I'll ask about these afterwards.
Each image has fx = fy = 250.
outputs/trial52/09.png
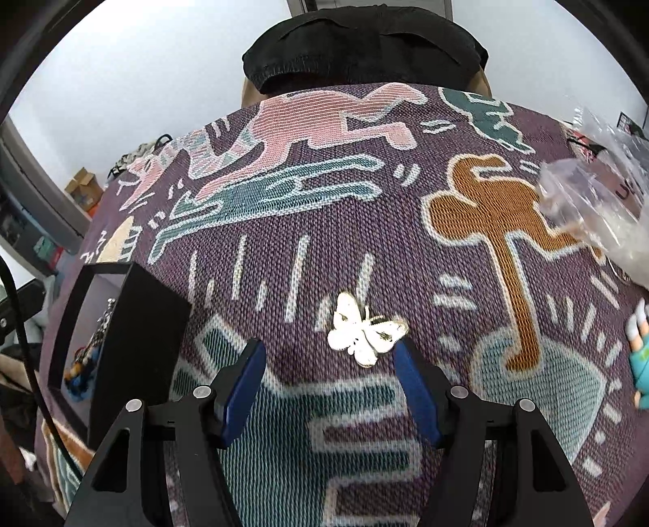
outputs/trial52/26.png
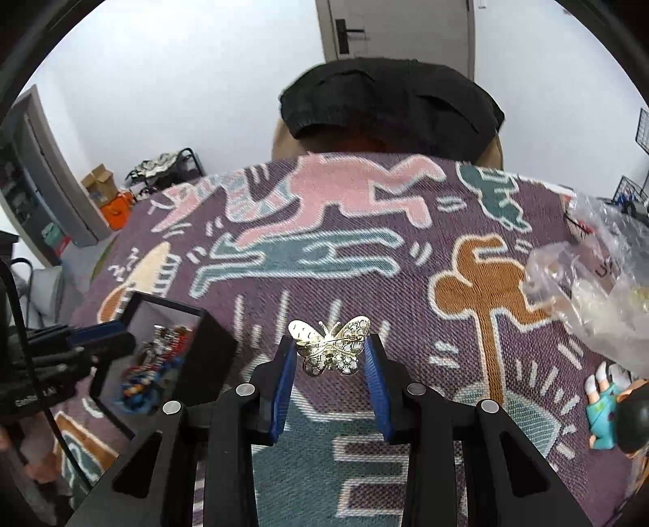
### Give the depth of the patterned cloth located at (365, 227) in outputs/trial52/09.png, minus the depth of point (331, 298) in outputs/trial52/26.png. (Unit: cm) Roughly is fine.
-6 centimeters

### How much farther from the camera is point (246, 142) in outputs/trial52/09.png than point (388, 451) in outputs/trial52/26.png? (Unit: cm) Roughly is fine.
12 centimeters

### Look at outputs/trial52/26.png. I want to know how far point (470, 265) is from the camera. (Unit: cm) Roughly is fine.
22 centimeters

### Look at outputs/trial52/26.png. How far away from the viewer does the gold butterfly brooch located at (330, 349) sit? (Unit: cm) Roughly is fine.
13 centimeters

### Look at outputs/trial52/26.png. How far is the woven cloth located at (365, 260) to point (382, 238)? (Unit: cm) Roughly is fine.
3 centimeters

